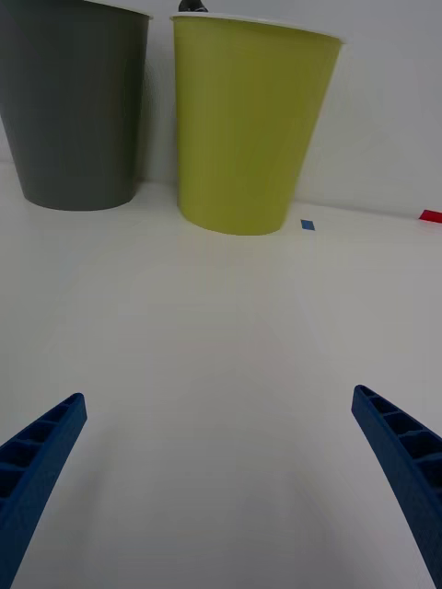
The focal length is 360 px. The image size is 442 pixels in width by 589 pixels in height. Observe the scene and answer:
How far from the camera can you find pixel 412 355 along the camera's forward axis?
31.0cm

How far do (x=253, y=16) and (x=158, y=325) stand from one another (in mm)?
458

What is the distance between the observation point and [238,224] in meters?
0.473

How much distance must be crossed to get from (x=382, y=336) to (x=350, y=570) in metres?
0.205

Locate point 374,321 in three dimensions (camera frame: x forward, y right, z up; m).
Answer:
(0.348, 0.149, -0.026)

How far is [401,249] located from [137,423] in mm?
443

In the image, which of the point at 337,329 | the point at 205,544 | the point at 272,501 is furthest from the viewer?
the point at 337,329

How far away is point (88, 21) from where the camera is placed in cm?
36.2

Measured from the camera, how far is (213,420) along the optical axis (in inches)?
9.08

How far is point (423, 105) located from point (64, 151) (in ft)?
1.701

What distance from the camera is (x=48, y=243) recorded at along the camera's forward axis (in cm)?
40.1

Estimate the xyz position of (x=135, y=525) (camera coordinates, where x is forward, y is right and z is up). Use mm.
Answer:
(174, -41, -112)

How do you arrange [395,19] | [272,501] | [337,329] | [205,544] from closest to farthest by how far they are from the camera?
[205,544] < [272,501] < [337,329] < [395,19]

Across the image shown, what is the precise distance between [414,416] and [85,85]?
0.454 m

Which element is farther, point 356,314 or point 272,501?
point 356,314

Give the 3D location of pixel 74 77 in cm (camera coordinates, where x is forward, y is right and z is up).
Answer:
(38.9, -15.9, 23.7)

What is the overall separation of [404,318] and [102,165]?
401mm

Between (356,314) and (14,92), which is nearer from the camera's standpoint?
(356,314)

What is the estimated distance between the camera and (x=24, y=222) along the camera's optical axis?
0.438 metres

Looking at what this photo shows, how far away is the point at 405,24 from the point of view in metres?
0.486

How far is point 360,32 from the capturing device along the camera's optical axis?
493 mm

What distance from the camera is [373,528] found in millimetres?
186

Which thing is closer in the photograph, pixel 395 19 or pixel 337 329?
pixel 337 329
